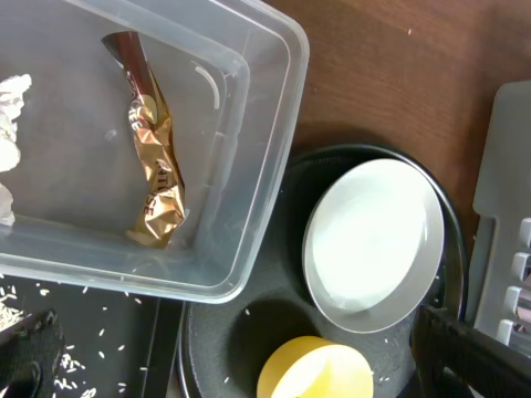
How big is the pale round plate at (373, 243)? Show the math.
Real span ≈ 18.8 cm
Edge pixels: (373, 160), (373, 331)
Span in pixels = 331 - 160 = 171 px
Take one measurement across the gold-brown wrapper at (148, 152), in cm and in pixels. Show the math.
Real span ≈ 15.7 cm
Edge pixels: (133, 33), (160, 247)
Span in pixels = sqrt((160 - 133)^2 + (247 - 33)^2) = 216 px
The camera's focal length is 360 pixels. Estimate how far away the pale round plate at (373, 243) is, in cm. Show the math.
Distance = focal length * real span / span in pixels = 360 * 18.8 / 171 = 39.6 cm
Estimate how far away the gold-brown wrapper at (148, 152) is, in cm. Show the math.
Distance = focal length * real span / span in pixels = 360 * 15.7 / 216 = 26.2 cm
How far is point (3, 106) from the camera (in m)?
0.232
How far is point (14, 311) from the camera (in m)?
0.271
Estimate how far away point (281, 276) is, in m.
0.359
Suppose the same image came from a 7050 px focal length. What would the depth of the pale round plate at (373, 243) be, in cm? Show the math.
Distance = focal length * real span / span in pixels = 7050 * 18.8 / 171 = 775.1 cm
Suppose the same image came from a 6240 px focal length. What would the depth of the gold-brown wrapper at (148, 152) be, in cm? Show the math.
Distance = focal length * real span / span in pixels = 6240 * 15.7 / 216 = 453.6 cm
